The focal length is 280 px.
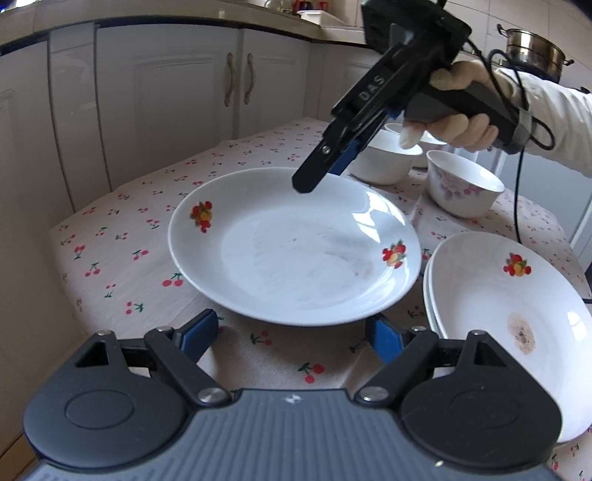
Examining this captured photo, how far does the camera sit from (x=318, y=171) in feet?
0.62

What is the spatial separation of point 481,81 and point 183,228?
0.27 m

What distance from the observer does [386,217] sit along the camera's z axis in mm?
219

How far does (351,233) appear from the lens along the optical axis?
22.9cm

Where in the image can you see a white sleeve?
(548,122)

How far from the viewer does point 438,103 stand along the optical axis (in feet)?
0.58

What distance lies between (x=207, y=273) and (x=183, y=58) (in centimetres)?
53.0

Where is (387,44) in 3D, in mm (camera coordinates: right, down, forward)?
(89, -194, 197)

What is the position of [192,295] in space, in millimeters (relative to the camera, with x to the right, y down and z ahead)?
(-67, 31, 173)

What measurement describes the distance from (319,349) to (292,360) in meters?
0.02

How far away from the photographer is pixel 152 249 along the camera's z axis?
0.20m

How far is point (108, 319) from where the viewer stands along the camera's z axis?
147mm

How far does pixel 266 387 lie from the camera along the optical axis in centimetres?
13.1

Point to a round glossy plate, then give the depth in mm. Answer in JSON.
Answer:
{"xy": [296, 248], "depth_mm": 213}

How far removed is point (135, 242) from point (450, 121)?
0.905ft

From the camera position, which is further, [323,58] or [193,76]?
[323,58]

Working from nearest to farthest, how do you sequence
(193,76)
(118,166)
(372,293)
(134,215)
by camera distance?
(372,293)
(134,215)
(118,166)
(193,76)

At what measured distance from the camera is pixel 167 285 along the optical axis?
0.18 metres

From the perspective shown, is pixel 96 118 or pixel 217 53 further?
pixel 217 53
